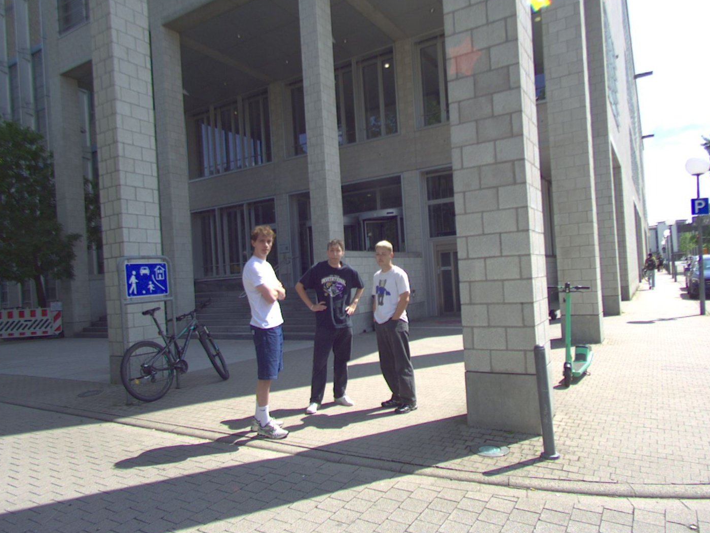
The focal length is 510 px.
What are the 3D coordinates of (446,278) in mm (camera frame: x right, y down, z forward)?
(3004, 396, 16822)

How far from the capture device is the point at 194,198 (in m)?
21.7

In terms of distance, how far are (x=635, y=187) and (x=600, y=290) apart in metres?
29.6

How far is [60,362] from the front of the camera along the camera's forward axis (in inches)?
410

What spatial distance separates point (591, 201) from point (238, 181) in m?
14.6

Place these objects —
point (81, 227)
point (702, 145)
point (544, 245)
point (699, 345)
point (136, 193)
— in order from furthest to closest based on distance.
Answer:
point (702, 145) > point (81, 227) > point (699, 345) > point (136, 193) > point (544, 245)

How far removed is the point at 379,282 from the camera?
17.8ft

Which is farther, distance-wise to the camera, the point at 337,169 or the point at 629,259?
the point at 629,259

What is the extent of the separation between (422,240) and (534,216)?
1213 centimetres

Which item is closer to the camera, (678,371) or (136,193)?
(678,371)

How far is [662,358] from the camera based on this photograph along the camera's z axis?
7250 millimetres

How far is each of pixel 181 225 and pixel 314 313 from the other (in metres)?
10.6

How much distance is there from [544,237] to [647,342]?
5.74 m

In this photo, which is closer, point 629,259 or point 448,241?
point 448,241

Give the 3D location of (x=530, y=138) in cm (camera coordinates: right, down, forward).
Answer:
(149, -106, 436)

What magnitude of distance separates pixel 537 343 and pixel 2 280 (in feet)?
57.1

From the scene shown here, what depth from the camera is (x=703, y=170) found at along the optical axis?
54.1 metres

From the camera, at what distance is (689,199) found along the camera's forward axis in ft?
42.4

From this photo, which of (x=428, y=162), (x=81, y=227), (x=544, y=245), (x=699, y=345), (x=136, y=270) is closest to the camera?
(x=544, y=245)

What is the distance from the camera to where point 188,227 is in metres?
15.0

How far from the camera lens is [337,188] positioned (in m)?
12.1

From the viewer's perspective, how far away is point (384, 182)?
17.8 m

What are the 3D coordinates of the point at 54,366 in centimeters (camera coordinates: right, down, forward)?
(-583, 188, 963)
